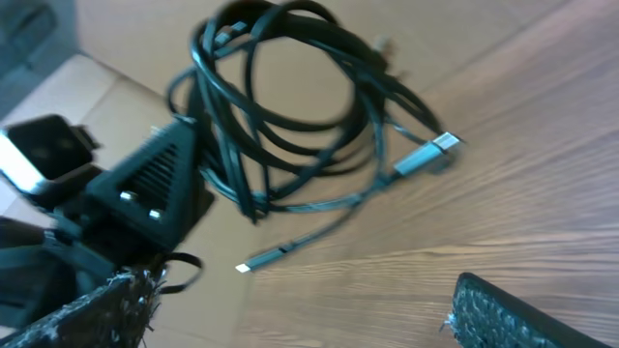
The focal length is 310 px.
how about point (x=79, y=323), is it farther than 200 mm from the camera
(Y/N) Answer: N.
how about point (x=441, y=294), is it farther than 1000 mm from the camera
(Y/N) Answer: N.
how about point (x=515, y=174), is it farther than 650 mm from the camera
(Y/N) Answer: N.
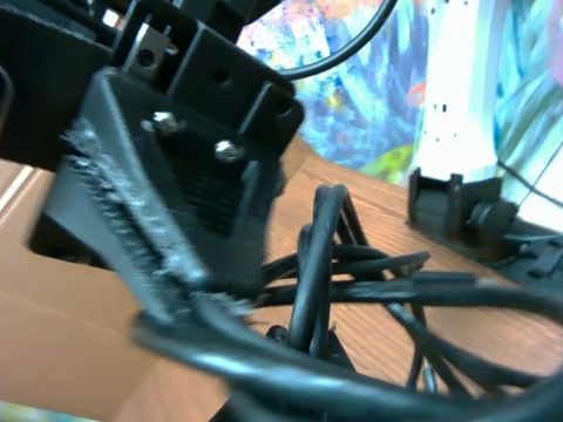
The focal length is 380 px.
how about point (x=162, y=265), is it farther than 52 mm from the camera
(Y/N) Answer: Y.
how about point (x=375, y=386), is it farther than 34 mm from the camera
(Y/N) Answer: Y.
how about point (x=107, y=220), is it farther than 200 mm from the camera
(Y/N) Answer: N.
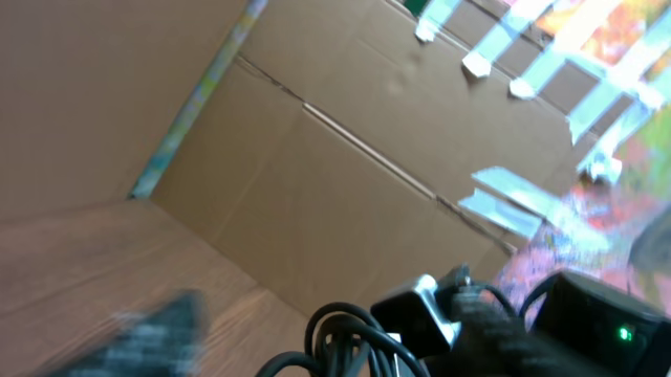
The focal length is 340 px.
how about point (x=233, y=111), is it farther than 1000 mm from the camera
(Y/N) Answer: N.
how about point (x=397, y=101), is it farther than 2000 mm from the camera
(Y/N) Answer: N.
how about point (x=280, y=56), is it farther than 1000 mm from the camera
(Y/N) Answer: N.
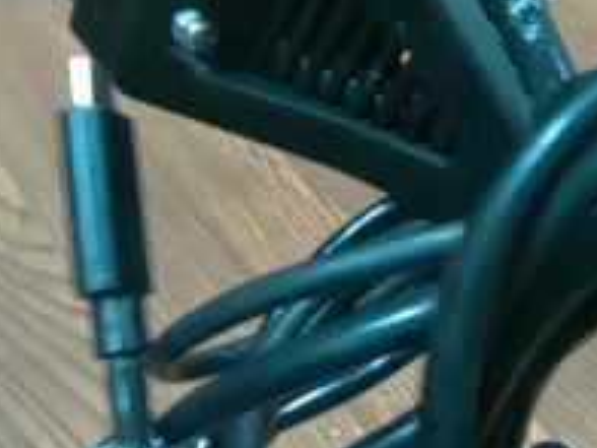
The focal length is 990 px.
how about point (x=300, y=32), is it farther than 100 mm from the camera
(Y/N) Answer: Y.
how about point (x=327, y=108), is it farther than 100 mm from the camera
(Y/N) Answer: Y.
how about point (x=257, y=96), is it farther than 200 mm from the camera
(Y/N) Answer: N.
